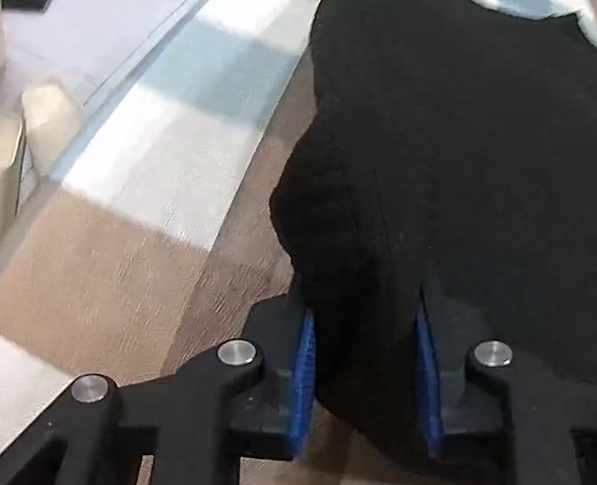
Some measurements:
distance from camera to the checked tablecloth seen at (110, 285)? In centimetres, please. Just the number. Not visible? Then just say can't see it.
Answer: 16.4
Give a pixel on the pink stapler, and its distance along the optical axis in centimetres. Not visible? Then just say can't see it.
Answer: can't see it
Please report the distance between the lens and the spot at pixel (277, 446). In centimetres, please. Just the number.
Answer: 7.0
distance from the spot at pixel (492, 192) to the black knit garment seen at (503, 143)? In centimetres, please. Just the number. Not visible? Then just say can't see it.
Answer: 3.1
